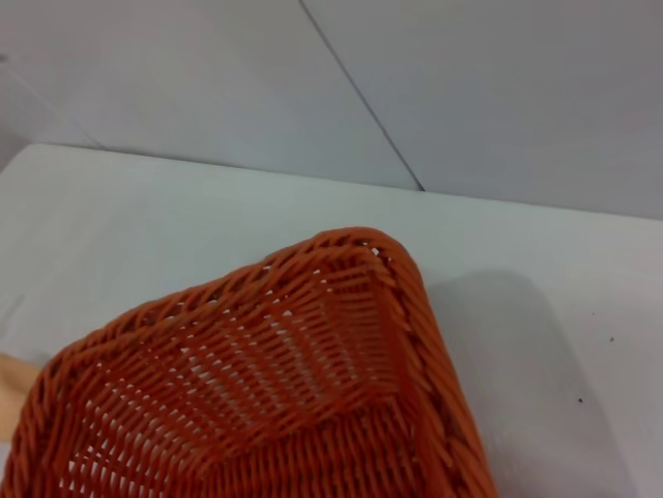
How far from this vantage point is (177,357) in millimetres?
305

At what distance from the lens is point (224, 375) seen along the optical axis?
1.035 ft

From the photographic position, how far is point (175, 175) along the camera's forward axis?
0.549 m

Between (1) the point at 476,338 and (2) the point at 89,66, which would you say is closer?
(1) the point at 476,338

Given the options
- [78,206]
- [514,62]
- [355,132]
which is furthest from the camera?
[78,206]

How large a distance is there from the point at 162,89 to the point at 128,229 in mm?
141

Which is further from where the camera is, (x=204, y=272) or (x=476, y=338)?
(x=204, y=272)

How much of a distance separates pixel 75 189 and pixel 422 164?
1.348 ft

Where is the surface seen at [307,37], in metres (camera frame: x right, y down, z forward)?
(-0.015, -0.105, 0.312)

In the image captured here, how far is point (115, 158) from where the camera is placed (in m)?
0.625

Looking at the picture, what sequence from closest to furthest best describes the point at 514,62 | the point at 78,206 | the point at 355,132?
the point at 514,62, the point at 355,132, the point at 78,206

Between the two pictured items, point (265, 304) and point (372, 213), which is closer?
point (265, 304)

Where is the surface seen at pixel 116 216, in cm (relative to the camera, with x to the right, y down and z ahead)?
(-19.7, -3.0, 56.0)

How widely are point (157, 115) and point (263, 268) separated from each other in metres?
0.257

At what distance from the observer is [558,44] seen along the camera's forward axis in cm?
23.8

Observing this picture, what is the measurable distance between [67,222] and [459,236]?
0.405 metres

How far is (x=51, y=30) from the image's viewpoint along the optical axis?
0.455m

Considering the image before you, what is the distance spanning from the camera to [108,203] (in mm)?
580

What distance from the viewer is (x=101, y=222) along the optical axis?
56.8cm

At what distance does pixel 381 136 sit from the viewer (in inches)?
14.06

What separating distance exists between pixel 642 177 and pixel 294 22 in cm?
17.7

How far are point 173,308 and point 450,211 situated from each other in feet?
0.559

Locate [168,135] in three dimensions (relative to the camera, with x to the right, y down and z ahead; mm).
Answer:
(-140, -95, 520)
